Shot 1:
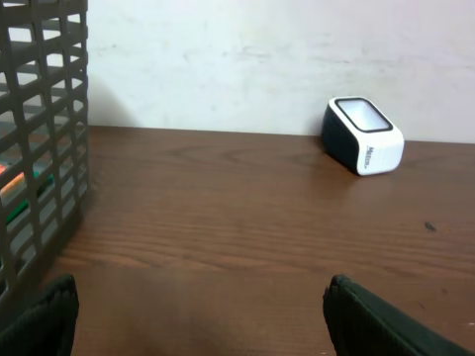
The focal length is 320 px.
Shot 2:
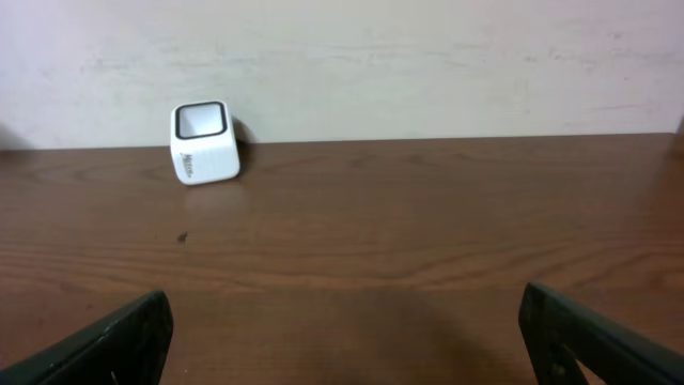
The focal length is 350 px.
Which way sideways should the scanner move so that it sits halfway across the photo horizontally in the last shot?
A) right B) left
A
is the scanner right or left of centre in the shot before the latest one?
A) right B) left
A
